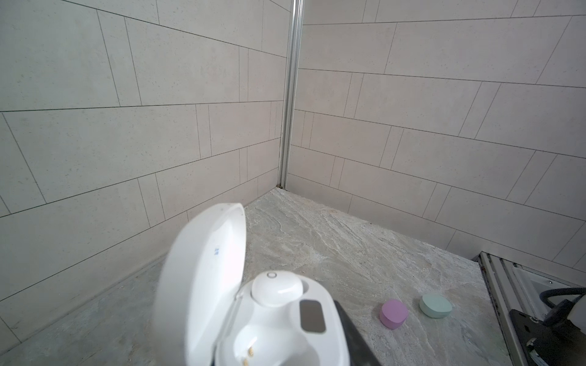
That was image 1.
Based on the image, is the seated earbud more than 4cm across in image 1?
No

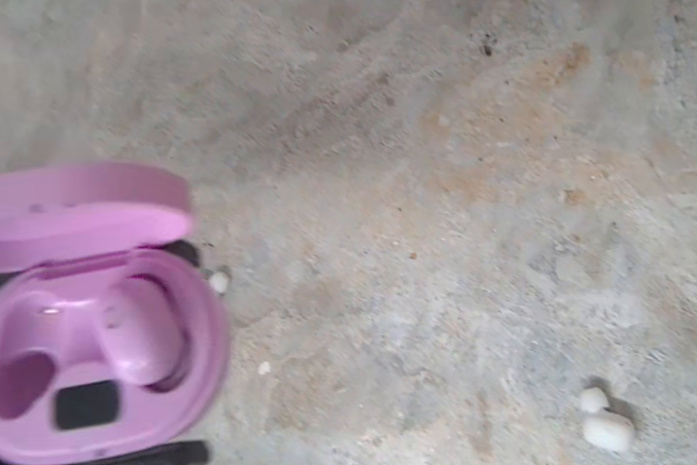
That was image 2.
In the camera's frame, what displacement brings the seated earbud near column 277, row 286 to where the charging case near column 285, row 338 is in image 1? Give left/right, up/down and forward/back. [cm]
0.3cm to the right, 0.8cm down, 1.7cm back

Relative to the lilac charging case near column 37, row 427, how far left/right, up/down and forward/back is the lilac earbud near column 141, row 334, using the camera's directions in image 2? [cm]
2.3cm to the right, 1.9cm up, 0.3cm back

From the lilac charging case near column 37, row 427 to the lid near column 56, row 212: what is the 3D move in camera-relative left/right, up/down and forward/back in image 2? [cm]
1.0cm to the right, 4.2cm up, 1.4cm back

